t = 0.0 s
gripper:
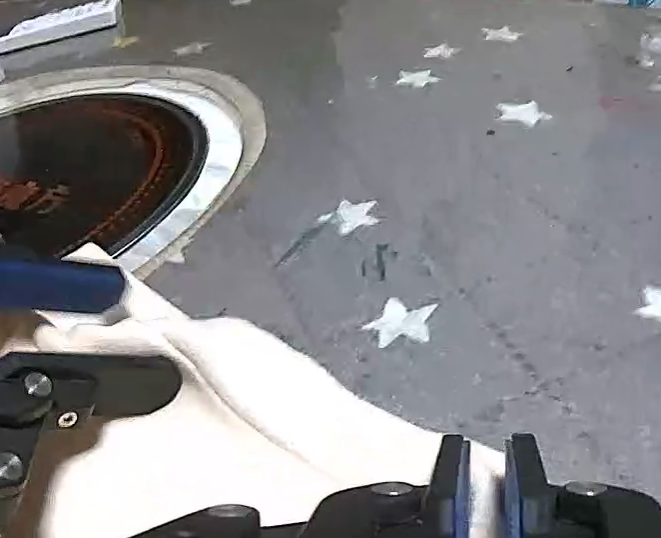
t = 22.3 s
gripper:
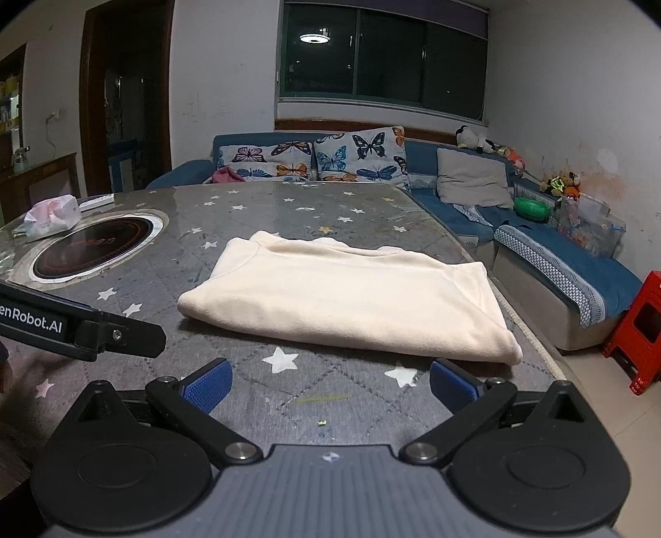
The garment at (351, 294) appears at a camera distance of 26 cm.
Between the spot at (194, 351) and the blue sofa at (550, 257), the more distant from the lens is the blue sofa at (550, 257).
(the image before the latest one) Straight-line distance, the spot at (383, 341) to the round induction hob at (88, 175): 21 cm.
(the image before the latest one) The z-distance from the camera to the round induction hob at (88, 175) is 36 cm.
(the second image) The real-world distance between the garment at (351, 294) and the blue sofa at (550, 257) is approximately 140 cm.
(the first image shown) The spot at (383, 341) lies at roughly 23 cm from the camera.
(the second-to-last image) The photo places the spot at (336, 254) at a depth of 27 cm.
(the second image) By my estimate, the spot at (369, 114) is 228 cm from the camera.
